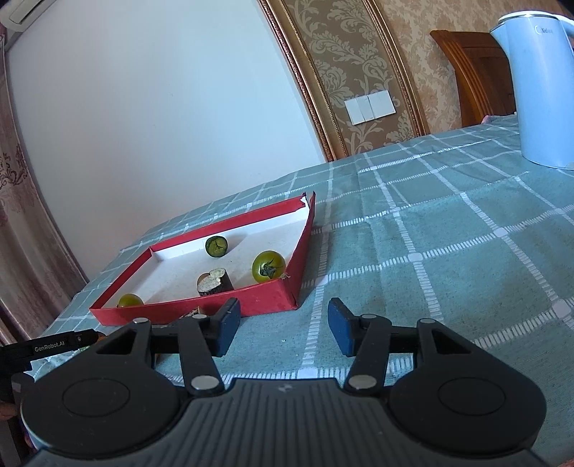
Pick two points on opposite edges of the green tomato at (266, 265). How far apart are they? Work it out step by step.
Actual size: about 3.2 cm
Endpoints: (252, 270), (284, 260)
Apparent size = sqrt((284 - 252)^2 + (270 - 260)^2) = 34 px
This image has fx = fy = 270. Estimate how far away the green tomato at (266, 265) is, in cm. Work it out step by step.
Distance from the camera = focal length * actual size / apparent size = 270 * 3.2 / 34 = 25.4 cm
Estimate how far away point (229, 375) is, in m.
0.174
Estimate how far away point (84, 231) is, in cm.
95.2
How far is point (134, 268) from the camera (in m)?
0.409
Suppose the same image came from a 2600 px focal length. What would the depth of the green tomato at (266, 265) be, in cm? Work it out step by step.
Distance from the camera = focal length * actual size / apparent size = 2600 * 3.2 / 34 = 244.7 cm
